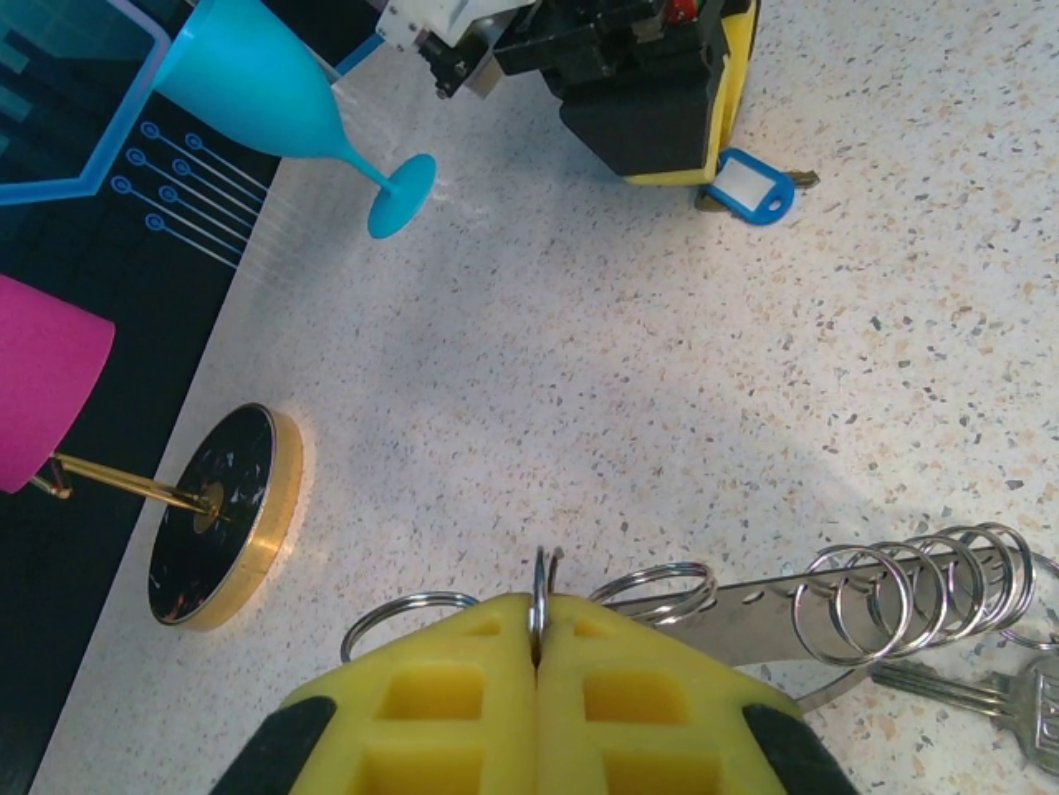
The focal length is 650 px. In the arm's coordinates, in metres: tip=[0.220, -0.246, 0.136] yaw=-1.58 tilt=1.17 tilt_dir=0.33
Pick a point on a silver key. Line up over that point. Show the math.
Silver key: pixel (993, 698)
Where the gripper would land: (829, 719)
Error right in the image: about 0.039 m
Error up in the image: about 0.002 m
Image right, in the arm's axes = (cos(yaw), sin(yaw)) = (cos(-1.58), sin(-1.58)) = (-0.009, -1.000)
Image up, in the arm's axes = (-sin(yaw), cos(yaw)) = (1.000, -0.009)
Move = error right * image right + error up * image up = 0.039 * (-0.009, -1.000) + 0.002 * (1.000, -0.009) = (0.002, -0.039) m
Target = tip + move = (0.220, -0.246) + (0.002, -0.039) = (0.222, -0.285) m
Distance to move = sqrt(0.002^2 + (-0.039)^2) = 0.039 m
Already lined up (within 0.02 m)? 0.039 >= 0.02, so no
